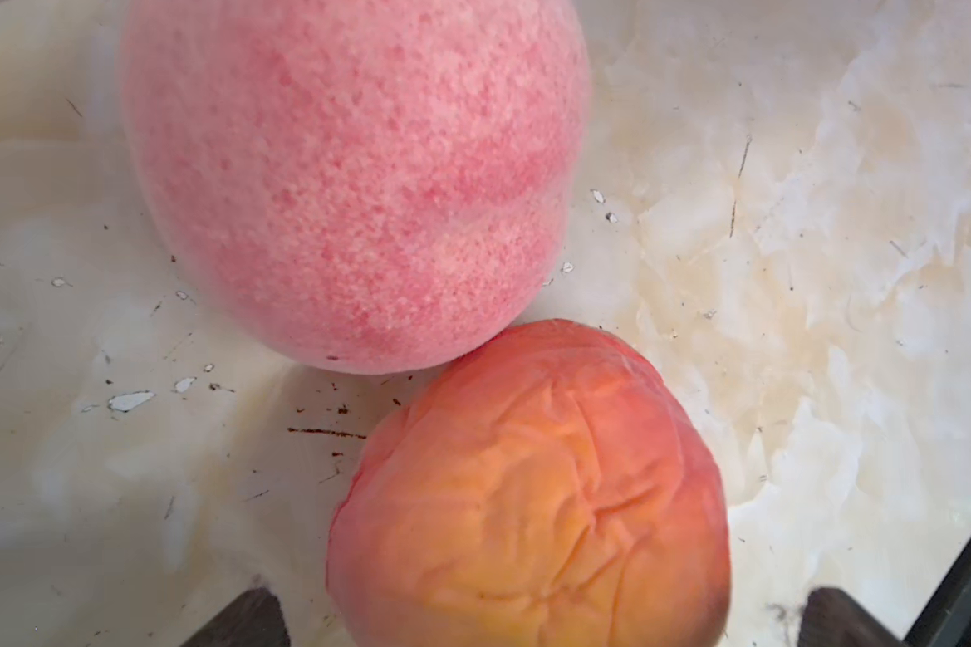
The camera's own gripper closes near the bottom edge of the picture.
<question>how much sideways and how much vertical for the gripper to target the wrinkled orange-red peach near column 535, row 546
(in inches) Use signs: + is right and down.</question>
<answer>[+0.0, -0.9]</answer>
